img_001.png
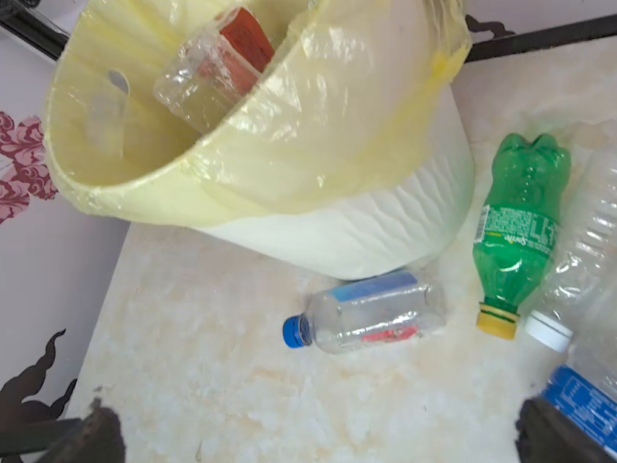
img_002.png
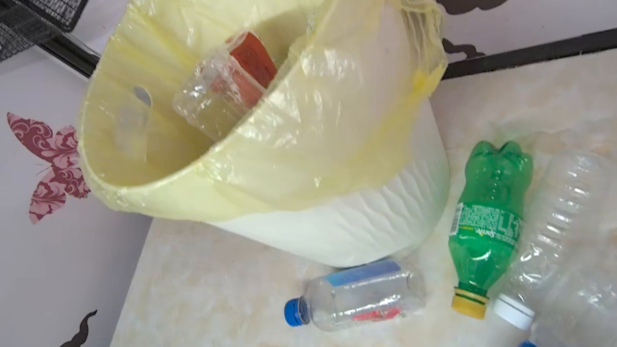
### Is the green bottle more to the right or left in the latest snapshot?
Right

